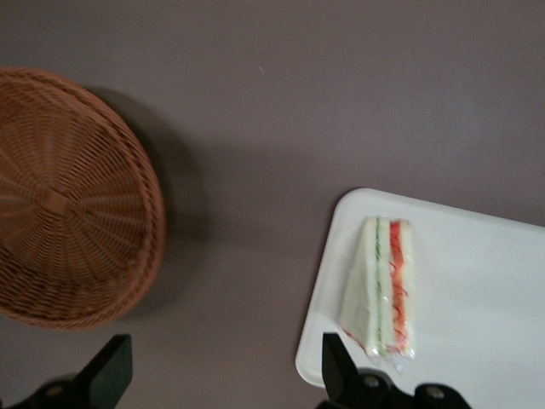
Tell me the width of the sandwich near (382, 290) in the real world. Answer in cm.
7.9
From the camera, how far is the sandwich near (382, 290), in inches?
15.1
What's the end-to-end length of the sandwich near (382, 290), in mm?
170
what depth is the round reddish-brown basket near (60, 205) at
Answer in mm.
401
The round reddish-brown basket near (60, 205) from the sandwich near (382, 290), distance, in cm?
40.1
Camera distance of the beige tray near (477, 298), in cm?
39.1
